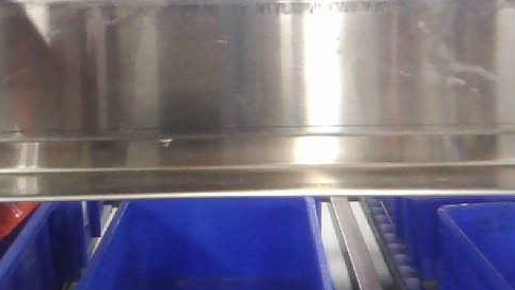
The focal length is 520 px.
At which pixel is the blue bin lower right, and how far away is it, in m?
(510, 267), 0.857 m
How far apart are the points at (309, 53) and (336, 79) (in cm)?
1.8
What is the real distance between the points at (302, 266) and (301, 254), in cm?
2.2
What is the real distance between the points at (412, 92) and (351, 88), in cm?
2.9
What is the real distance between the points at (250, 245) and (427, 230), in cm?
31.1
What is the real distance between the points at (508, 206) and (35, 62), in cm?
80.7
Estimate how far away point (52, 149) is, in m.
0.287
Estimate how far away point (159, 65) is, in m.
0.242
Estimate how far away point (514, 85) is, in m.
0.243
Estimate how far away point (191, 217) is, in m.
0.901
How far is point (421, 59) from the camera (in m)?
0.241
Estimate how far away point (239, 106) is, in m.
0.249
